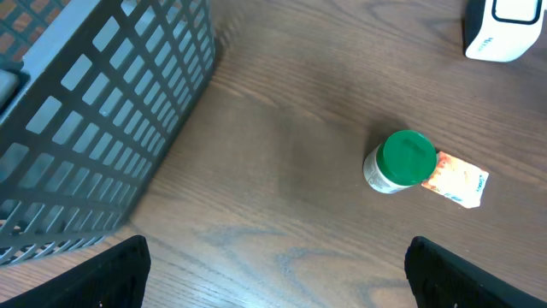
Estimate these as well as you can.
more remote of the spot at (406, 219) and the spot at (422, 279): The spot at (406, 219)
deeper of the spot at (63, 89) and the spot at (326, 239): The spot at (326, 239)
the spot at (433, 211) z-depth: 39.7 cm
estimated depth of the spot at (513, 173): 41.5 cm
